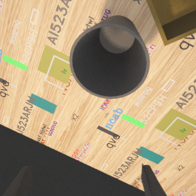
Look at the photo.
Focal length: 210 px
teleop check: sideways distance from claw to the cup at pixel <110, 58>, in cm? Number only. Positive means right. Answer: +2.5
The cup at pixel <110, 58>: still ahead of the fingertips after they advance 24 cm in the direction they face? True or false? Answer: False.
